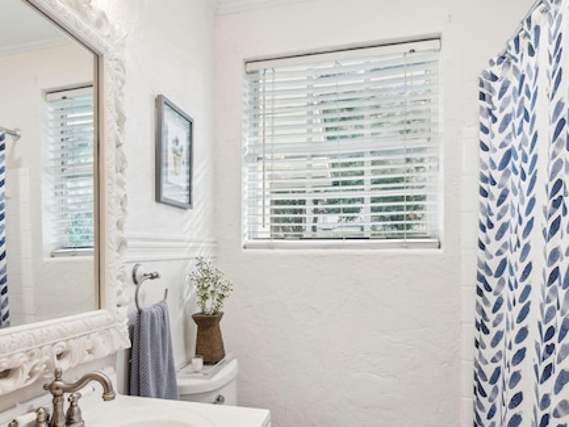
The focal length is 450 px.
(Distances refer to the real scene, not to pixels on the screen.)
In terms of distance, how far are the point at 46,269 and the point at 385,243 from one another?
1.51 m

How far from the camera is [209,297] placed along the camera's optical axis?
1.89 meters

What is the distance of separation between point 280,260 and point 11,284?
1377 mm

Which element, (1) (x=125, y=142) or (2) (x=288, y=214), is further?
(2) (x=288, y=214)

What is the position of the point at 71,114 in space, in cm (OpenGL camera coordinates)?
(-53, 25, -108)

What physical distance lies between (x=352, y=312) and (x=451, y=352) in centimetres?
44

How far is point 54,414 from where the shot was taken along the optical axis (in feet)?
2.88

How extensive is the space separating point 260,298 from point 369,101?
106cm

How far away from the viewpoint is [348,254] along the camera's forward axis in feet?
6.82

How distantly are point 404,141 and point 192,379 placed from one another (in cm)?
140

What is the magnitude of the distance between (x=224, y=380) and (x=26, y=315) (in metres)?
0.94

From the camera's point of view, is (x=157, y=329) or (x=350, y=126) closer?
(x=157, y=329)

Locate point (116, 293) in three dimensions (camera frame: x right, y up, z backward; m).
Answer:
(-0.46, -0.22, -1.16)

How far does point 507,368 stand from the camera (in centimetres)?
155

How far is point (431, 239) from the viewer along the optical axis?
6.85 feet

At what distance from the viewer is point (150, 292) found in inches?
59.0

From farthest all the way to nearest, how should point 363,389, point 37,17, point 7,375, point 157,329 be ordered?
point 363,389 > point 157,329 > point 37,17 > point 7,375

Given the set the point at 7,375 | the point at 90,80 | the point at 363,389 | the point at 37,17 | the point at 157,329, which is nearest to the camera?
the point at 7,375

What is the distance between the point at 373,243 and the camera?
2.11 meters

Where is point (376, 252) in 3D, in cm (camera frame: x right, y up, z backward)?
(40, -18, -206)

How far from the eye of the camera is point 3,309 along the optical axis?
83cm

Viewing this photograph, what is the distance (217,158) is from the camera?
7.28ft

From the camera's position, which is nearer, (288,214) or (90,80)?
(90,80)
